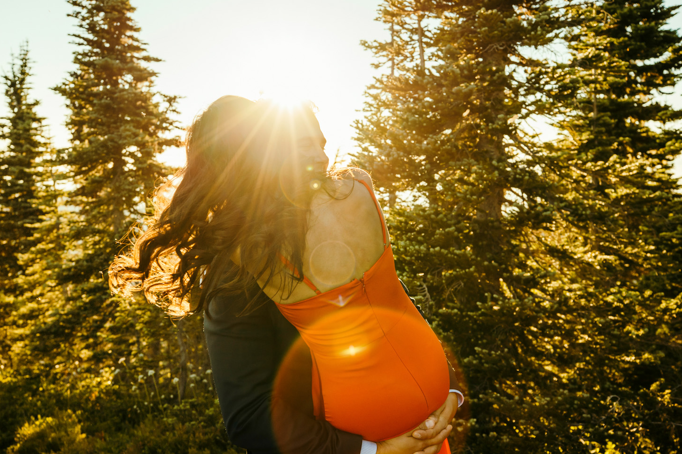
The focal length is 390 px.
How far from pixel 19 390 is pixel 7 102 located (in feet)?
75.6

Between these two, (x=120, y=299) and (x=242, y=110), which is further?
(x=120, y=299)

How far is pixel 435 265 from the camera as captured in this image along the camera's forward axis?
8.25m

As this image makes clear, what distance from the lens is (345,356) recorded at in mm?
1688

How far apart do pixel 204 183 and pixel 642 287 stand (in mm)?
11790

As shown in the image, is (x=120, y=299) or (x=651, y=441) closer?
(x=651, y=441)

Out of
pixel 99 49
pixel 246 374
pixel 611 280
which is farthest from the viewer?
pixel 99 49

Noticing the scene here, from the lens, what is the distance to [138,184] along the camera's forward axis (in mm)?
11601

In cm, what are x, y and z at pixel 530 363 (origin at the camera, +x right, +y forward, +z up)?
(378, 810, -273)

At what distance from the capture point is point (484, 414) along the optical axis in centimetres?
811

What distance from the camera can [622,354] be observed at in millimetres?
9333

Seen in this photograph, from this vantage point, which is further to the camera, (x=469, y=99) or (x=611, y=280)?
(x=611, y=280)

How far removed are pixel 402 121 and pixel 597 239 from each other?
4.95m

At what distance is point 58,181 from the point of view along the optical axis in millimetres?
11418

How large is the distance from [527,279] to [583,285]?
5.50 feet

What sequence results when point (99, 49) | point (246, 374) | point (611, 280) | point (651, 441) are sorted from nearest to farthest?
point (246, 374) → point (651, 441) → point (611, 280) → point (99, 49)

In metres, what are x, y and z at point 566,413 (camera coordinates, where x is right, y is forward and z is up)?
(4.28, 7.76, -3.56)

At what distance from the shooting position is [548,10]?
7.68 metres

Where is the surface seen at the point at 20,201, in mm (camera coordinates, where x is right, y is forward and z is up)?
(-19471, 22383, 1530)

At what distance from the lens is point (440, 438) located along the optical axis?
175cm

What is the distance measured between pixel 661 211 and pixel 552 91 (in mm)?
5024

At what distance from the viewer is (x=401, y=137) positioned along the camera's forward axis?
8.86 m

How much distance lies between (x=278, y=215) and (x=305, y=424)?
2.69 feet
